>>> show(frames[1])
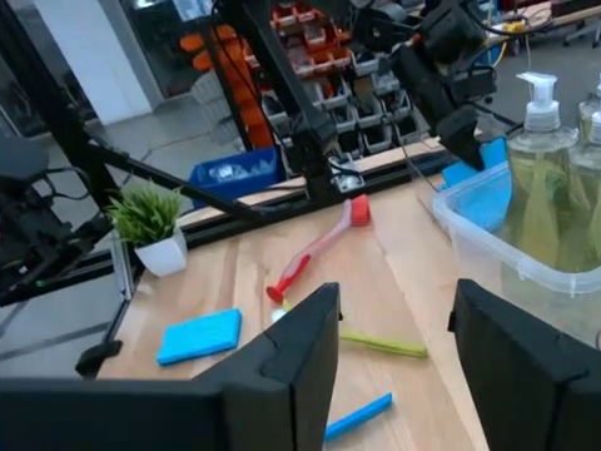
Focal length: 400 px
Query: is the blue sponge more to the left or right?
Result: left
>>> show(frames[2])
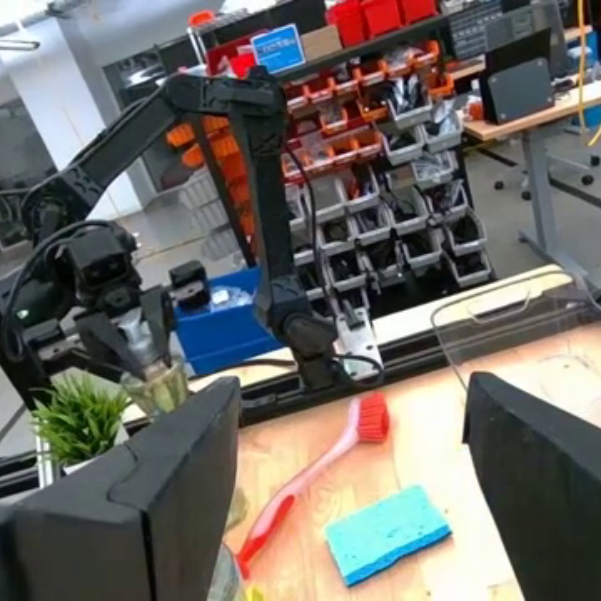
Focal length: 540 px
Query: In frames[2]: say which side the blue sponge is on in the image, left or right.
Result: right
